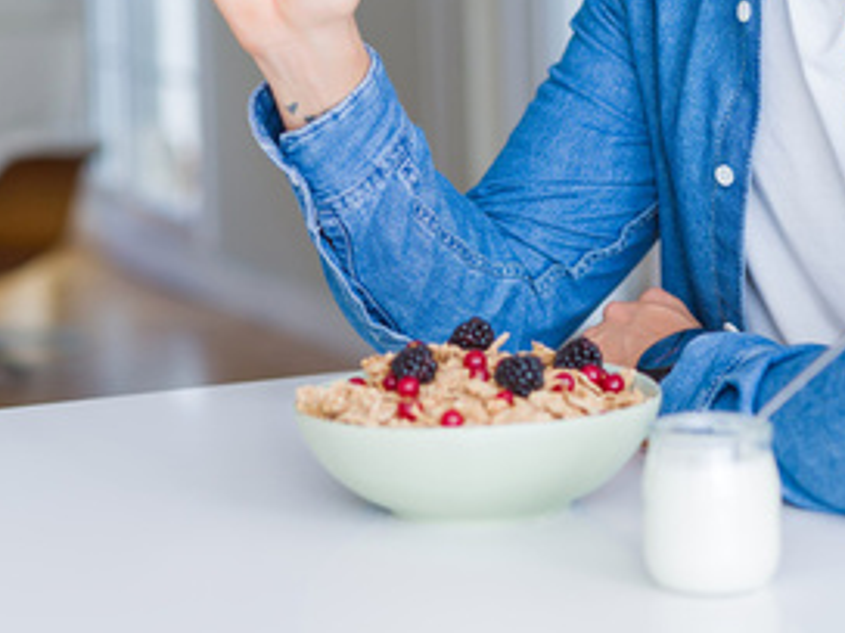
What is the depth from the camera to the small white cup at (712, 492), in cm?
97.5
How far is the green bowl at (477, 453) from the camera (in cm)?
107.9
